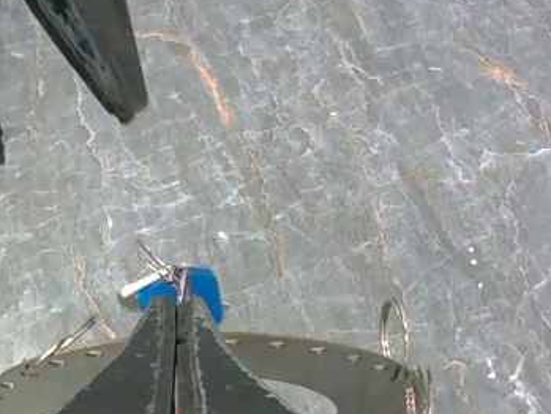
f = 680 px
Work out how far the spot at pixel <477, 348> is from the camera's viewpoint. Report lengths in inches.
13.5

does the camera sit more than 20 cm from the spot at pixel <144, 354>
No.

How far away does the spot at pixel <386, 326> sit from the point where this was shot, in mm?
348

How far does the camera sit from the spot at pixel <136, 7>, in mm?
479

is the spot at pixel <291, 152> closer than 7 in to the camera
No.

